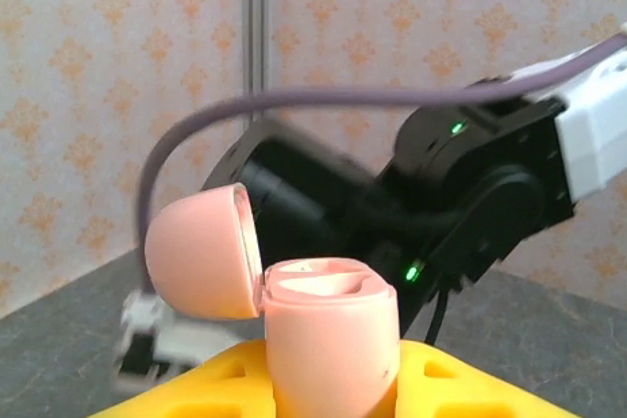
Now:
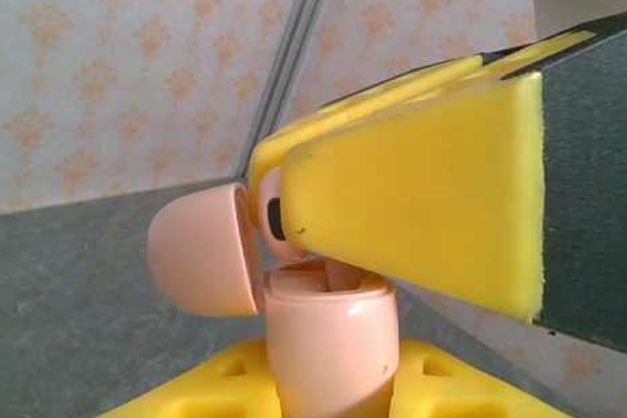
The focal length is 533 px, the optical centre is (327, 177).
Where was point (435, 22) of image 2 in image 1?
out of view
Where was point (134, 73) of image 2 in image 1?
[117, 134]
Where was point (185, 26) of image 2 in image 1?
[148, 76]
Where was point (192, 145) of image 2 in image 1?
[194, 178]
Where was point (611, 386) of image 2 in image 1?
out of view
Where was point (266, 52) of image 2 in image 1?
[233, 71]
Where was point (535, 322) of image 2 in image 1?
moved
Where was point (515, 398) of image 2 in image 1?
on the gripper
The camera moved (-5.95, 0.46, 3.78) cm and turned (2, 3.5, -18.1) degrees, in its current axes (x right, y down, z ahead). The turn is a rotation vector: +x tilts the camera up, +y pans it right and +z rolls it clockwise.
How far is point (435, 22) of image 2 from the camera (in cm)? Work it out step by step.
In image 1: out of view, so can't triangulate
Estimated depth ≈ 79.2 cm
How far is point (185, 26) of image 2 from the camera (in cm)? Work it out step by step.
In image 1: (148, 76)
Lens distortion: small
Corrected for the turn = (148, 76) rotated by (-2, -3.5, 18.1) degrees = (151, 37)
Shift in x = 151 − 185 = -34 px
Pixels from centre = 151 − 327 = -176 px
Depth = (focal length × move right − pixels from centre × move ahead) ÷ shift = (533 × (-5.95) − (-176) × 3.78) ÷ (-34) = (-3171.35 − (-665.28)) ÷ (-34) = -2506.07 ÷ (-34) = 73.7 cm
